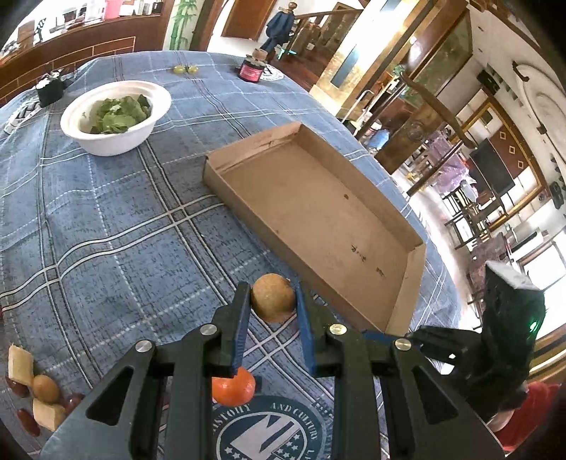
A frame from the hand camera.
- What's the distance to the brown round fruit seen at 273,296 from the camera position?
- In camera coordinates, the brown round fruit seen at 273,296 has a depth of 11.0 cm.
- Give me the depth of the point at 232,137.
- From the viewpoint of this photo, the point at 232,137 is 30.6 cm away.
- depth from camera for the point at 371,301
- The estimated depth of the point at 371,301 from the camera is 24.8 cm.
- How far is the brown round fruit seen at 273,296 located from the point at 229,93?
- The point at 229,93 lies at a distance from the brown round fruit seen at 273,296 of about 42.4 cm.
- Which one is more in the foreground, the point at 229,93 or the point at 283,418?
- Weighing the point at 229,93 against the point at 283,418 for camera distance, the nearer is the point at 283,418.
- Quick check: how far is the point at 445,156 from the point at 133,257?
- Measured point to point, the point at 445,156 and the point at 133,257 are 105.0 cm apart.
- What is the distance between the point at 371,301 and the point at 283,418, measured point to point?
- distance from the point at 371,301 to the point at 283,418 is roughly 17.5 cm
